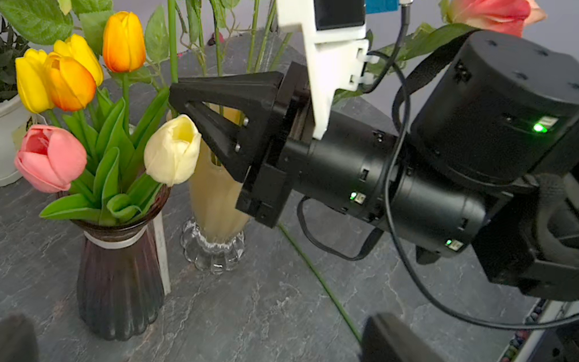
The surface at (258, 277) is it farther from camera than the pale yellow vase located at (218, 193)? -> yep
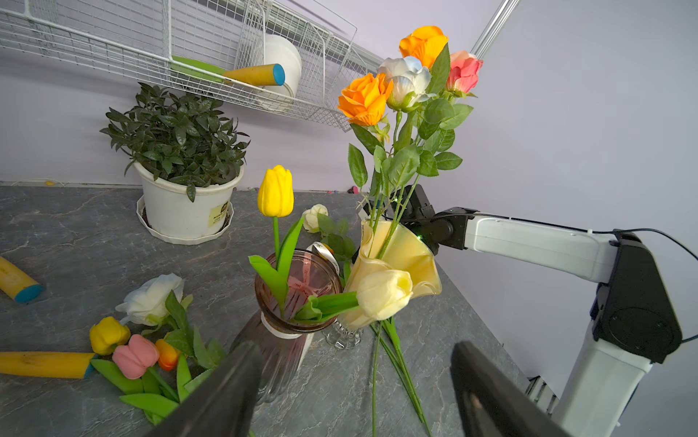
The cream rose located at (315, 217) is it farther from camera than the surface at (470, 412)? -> yep
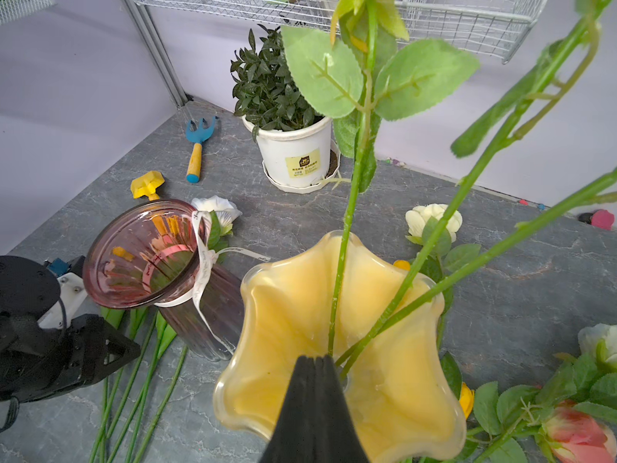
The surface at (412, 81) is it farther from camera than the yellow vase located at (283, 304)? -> nope
